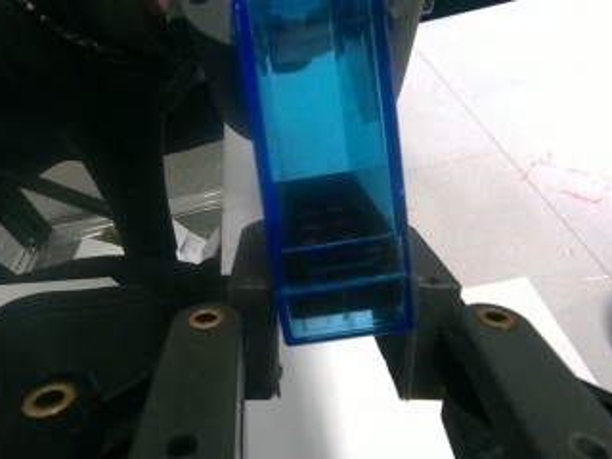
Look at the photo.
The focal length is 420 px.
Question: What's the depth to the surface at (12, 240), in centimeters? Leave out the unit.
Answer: 128.3

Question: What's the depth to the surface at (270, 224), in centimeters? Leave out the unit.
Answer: 7.7

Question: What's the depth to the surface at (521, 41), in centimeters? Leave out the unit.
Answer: 39.1

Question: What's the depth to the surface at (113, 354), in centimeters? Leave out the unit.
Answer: 23.0

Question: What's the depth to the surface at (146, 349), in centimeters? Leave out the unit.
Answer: 24.5

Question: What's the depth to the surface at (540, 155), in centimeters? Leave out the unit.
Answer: 27.9

